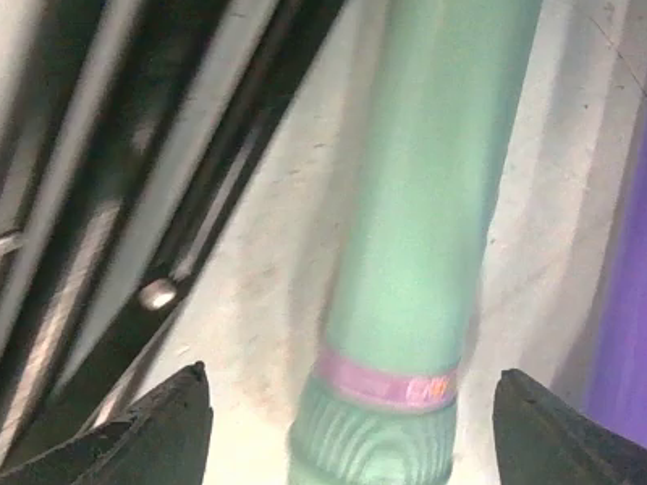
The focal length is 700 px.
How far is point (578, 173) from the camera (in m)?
0.177
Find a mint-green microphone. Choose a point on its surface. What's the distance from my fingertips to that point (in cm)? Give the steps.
Where the fingertips would meet: pixel (351, 383), depth ~ 14.9 cm
Mint-green microphone: pixel (374, 425), depth ~ 16.9 cm
Ahead = object depth - fingertip depth = 16.9 - 14.9 = 2.0 cm
Right of the fingertips ~ 0.5 cm
Down from the fingertips ~ 1.2 cm
Straight-line distance = sqrt(ahead**2 + right**2 + down**2) = sqrt(2.0**2 + 0.5**2 + 1.2**2) = 2.4 cm
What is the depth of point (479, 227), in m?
0.160
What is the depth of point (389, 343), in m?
0.165
